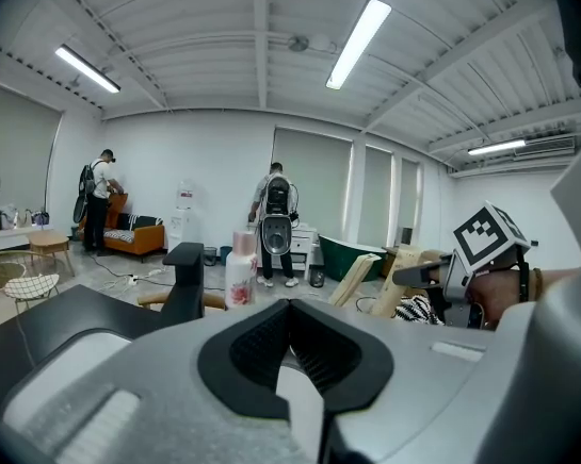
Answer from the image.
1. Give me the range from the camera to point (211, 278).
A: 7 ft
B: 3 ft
A
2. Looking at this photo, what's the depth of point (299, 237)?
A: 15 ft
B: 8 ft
B
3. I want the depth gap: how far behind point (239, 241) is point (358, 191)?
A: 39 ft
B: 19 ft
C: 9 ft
C
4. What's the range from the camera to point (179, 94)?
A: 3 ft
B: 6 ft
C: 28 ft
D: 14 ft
B
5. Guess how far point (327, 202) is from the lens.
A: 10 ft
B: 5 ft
A
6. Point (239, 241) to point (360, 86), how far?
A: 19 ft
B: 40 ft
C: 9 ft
C
